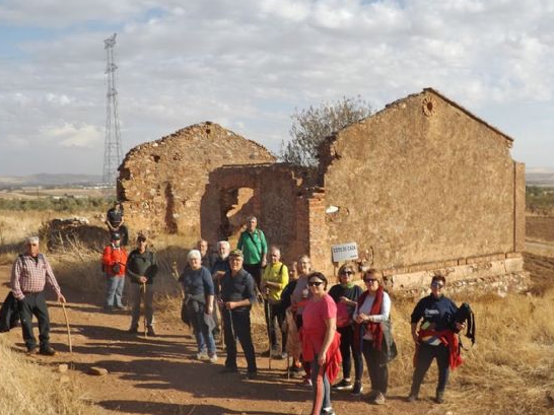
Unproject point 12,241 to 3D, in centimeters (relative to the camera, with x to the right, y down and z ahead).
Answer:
(-853, 111, 1947)

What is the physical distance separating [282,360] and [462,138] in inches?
306

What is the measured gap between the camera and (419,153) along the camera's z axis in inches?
512

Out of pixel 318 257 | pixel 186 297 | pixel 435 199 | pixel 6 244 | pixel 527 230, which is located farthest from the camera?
pixel 527 230

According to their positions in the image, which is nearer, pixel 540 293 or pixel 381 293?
pixel 381 293

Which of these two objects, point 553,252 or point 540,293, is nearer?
point 540,293

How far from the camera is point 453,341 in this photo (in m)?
6.83

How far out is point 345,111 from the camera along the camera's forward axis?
21.7m

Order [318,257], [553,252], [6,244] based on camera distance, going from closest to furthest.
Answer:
1. [318,257]
2. [6,244]
3. [553,252]

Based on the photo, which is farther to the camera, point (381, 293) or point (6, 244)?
point (6, 244)

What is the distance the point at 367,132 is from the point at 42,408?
26.8 ft

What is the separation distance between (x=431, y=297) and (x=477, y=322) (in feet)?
13.3

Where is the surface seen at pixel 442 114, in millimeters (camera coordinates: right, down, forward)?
(3686, -2073, 13395)

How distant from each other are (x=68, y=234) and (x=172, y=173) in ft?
16.2

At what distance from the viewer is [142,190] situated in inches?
831

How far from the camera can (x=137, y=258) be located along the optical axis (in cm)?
962

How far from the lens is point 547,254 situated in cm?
2596

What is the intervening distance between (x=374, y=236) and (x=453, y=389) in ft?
17.0

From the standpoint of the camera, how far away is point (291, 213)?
12764 mm

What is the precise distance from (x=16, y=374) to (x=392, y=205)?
8140mm

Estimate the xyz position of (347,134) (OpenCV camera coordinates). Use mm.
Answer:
(1373, -1421, 11743)

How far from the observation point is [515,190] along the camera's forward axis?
1511 centimetres

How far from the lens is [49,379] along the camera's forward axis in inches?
268
